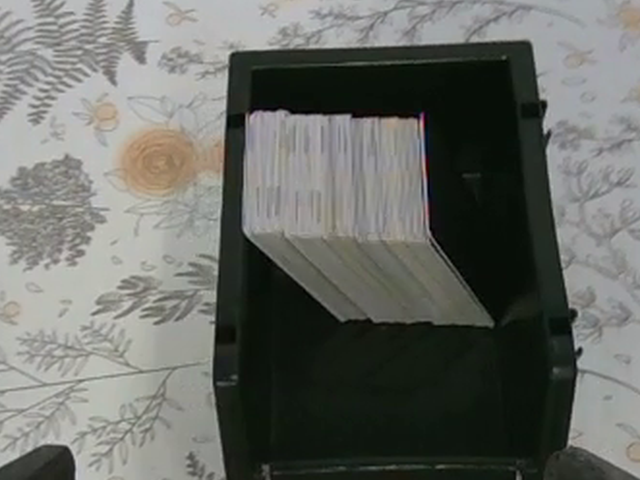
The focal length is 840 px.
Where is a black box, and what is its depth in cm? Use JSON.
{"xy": [393, 422], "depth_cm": 35.2}
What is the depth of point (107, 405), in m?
0.364
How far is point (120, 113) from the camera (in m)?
0.421
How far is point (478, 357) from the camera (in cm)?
36.0
